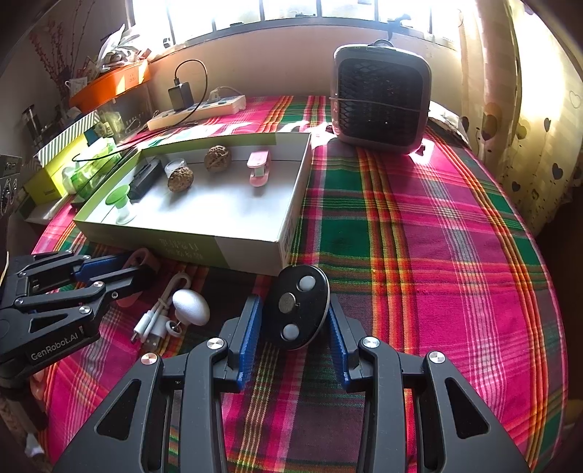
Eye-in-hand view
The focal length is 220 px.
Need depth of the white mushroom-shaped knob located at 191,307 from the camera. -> 11.2 cm
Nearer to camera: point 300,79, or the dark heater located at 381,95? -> the dark heater located at 381,95
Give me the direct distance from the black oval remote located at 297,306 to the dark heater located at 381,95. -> 22.6 cm
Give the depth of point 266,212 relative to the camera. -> 18.3 cm
